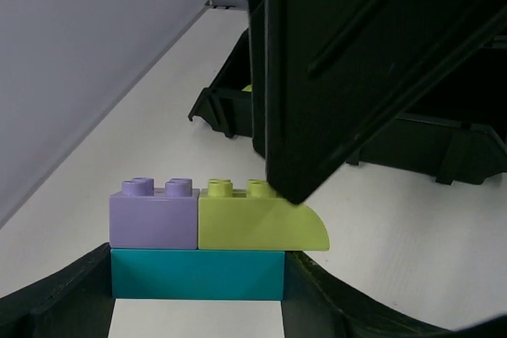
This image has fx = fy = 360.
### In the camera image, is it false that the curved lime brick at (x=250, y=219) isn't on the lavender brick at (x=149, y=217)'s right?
Yes

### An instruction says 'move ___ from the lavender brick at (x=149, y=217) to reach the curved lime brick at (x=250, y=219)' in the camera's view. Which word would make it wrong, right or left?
Left

